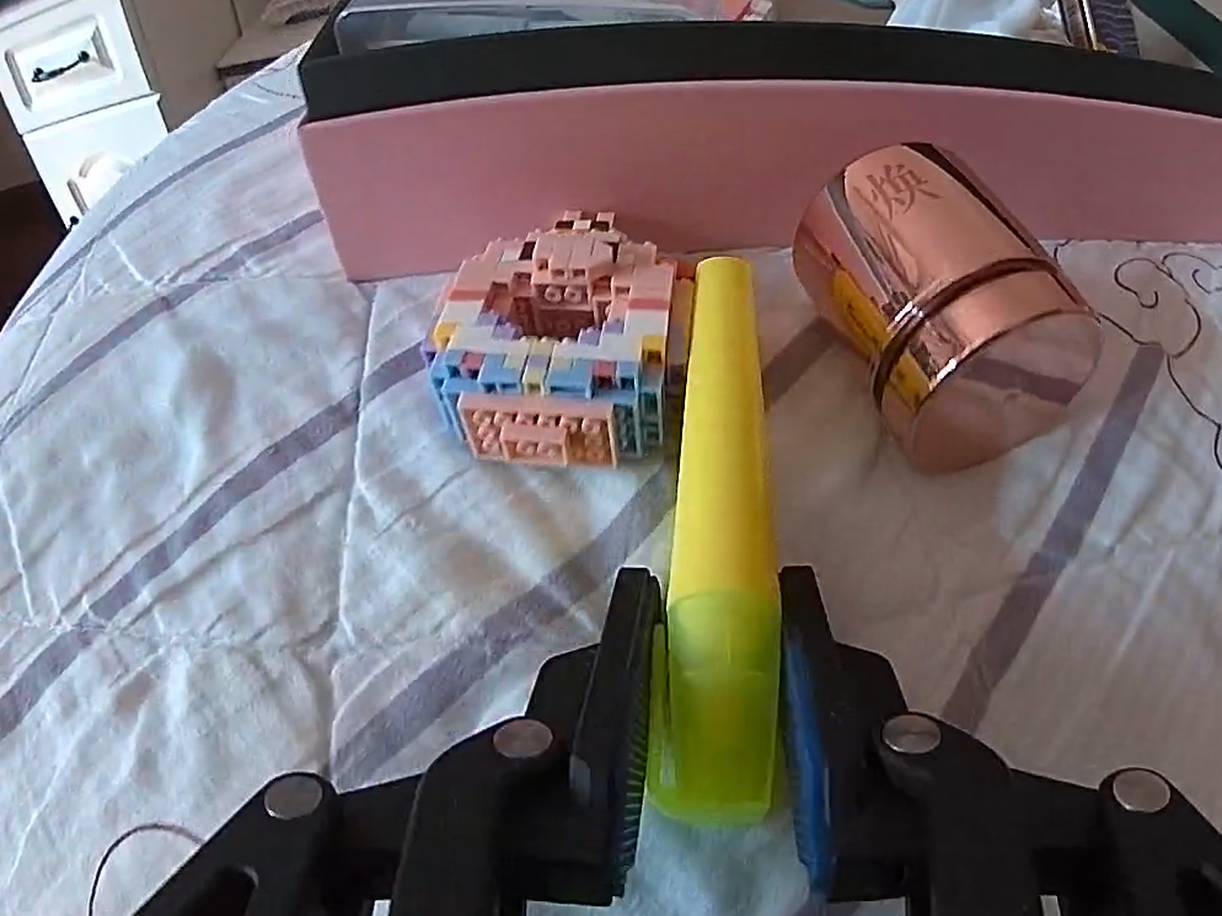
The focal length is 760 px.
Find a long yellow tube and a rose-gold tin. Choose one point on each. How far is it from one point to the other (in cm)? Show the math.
Long yellow tube: at (719, 435), depth ≈ 12.2 cm
Rose-gold tin: at (952, 315), depth ≈ 12.1 cm
Gap in the image plane ≈ 4.3 cm
Depth gap = 12.2 - 12.1 = 0.1 cm
Distance = √(gap in the image plane² + depth gap²) = √(4.3² + 0.1²) = 4.3 cm
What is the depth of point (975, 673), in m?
0.117
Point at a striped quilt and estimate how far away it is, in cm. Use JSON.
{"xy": [230, 512], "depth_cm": 12.6}
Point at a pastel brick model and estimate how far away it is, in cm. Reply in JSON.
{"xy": [556, 355], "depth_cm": 13.0}
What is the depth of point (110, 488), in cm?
12.5
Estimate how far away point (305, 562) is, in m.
0.121
